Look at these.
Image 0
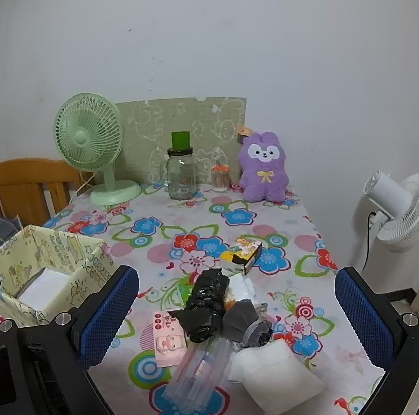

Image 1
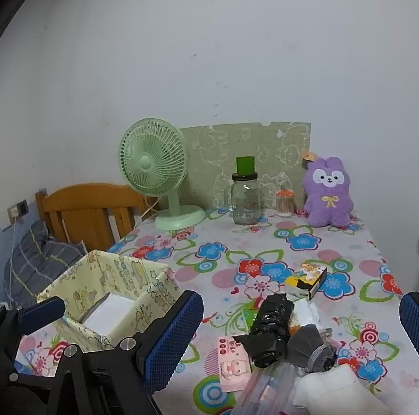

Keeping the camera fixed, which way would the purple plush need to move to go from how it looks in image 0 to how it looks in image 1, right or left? Right.
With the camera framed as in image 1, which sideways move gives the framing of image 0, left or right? Right.
